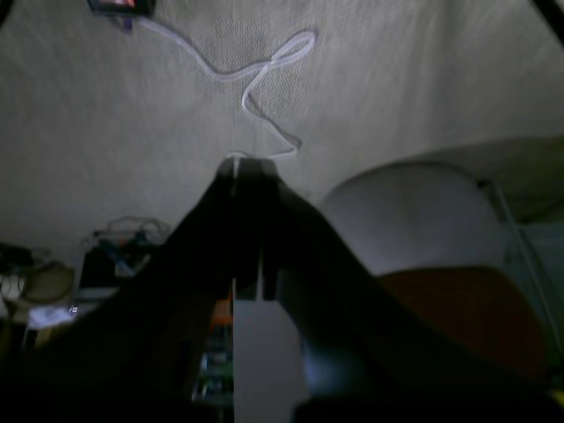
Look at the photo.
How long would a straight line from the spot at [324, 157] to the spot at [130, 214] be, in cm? That's roughly 73.0 cm.
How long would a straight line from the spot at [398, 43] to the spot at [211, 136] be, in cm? That's roughly 44.5 cm.
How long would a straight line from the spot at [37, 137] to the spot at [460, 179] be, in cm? That's roughly 116.4 cm.
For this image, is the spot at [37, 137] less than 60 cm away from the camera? Nope
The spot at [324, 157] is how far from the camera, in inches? 36.5 in from the camera.
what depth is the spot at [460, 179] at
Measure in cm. The spot at [460, 179] sits about 101.8 cm away.
